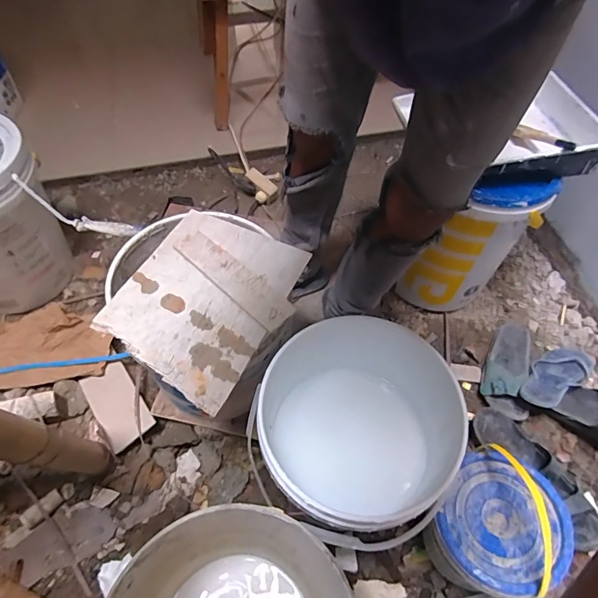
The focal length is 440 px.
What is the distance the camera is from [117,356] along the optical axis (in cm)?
100.4

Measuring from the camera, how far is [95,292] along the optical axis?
45.06 inches

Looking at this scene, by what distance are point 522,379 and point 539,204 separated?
15.52 inches

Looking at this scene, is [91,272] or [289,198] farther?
[91,272]

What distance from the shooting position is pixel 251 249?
0.75 m

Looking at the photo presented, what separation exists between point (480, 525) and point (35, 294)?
41.68 inches

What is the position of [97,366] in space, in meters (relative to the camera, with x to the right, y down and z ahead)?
(-0.459, 0.154, 0.991)

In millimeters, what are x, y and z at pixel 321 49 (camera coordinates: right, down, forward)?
(30, -327, 572)

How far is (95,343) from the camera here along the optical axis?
1000 mm

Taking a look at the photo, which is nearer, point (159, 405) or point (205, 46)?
point (159, 405)

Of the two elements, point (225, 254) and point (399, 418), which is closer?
point (225, 254)

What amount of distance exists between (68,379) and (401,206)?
81.4 centimetres

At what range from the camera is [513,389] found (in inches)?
38.02

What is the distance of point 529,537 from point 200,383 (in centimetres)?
55.8

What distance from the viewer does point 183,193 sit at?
1332 mm

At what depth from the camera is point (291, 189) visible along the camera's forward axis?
2.732 feet

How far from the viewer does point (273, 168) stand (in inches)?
55.16

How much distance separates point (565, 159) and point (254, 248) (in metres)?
0.61

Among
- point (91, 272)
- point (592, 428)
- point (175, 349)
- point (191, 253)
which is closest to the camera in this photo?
point (175, 349)

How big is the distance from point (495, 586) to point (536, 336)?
644 mm

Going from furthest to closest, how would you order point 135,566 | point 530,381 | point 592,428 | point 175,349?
point 530,381 → point 592,428 → point 175,349 → point 135,566

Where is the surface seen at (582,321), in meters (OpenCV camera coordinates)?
(0.729, 0.059, 1.123)

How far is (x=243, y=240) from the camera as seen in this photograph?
764 mm
